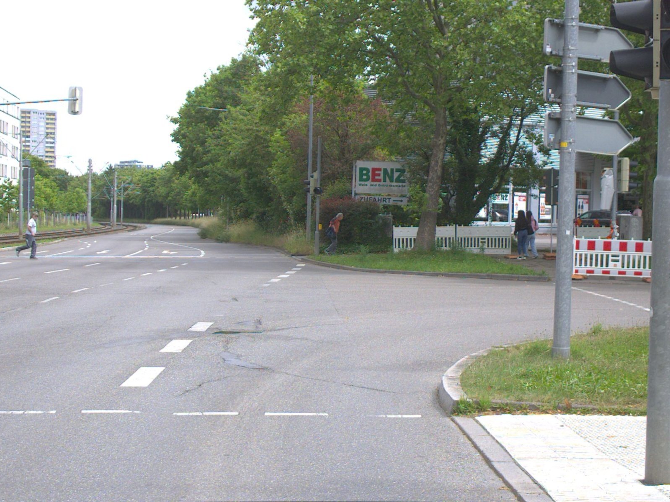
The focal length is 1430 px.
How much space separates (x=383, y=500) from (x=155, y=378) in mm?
5757

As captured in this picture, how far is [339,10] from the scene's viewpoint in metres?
42.7

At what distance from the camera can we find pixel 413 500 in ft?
26.1

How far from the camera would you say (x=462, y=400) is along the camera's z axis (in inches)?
443

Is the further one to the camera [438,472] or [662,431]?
[662,431]

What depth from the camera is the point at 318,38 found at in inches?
1668

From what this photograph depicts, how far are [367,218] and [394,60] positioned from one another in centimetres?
793

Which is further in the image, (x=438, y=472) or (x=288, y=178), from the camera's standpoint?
(x=288, y=178)

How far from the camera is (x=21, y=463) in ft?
29.2

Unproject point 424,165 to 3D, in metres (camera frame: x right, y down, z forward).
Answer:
(3.44, -3.25, 55.23)

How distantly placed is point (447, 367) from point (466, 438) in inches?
177

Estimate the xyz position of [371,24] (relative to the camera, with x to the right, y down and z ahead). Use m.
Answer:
(1.09, -6.79, 43.24)

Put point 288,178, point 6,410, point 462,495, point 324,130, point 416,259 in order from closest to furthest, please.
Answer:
point 462,495 → point 6,410 → point 416,259 → point 324,130 → point 288,178

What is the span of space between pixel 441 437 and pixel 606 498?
8.37ft

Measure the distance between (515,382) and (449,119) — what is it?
35.1 m

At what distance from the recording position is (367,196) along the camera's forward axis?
181 ft

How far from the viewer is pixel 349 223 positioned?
52.0 m

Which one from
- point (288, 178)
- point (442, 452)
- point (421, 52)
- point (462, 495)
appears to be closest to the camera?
point (462, 495)

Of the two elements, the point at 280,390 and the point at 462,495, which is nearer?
the point at 462,495

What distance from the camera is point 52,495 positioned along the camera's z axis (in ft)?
25.9

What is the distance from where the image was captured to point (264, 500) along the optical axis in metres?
7.91

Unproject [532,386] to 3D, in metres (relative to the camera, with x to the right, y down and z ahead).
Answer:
(1.64, 1.13, 12.03)

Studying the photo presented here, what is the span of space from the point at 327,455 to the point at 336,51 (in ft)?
111
